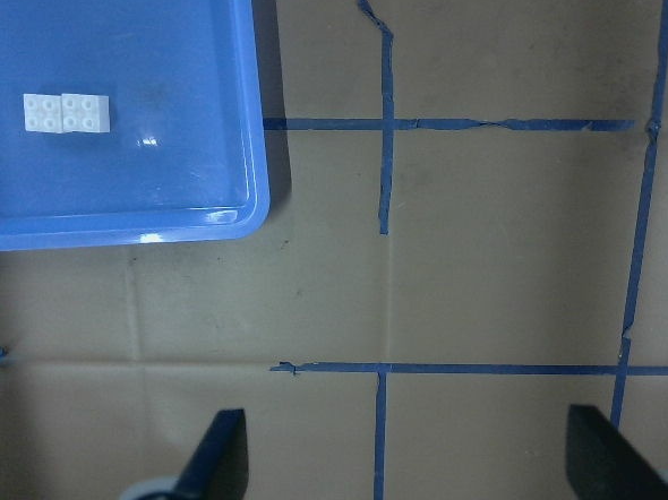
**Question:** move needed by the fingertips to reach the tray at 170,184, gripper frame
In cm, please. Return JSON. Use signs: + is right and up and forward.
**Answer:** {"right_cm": -19.3, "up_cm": 6.1, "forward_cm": 33.5}

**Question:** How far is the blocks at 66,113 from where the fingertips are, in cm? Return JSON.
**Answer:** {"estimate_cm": 42.9}

